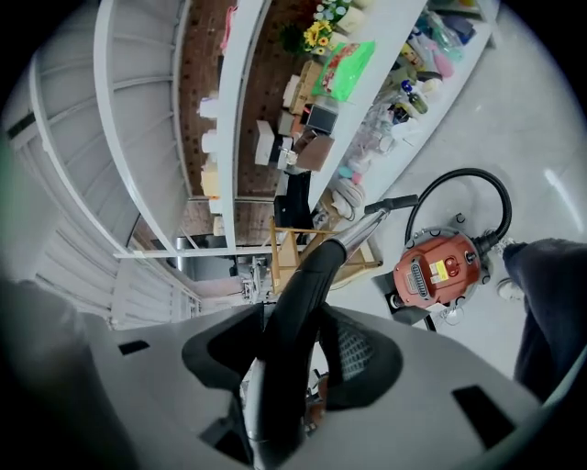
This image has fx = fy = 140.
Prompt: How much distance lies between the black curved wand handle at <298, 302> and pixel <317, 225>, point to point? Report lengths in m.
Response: 0.962

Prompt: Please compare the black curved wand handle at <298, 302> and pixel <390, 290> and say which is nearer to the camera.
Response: black curved wand handle at <298, 302>

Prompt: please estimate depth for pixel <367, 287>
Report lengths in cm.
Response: 101.5

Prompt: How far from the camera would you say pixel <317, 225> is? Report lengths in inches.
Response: 40.6

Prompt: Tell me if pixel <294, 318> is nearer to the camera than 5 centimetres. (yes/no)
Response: no

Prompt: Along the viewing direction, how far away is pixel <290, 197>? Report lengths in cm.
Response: 85.1

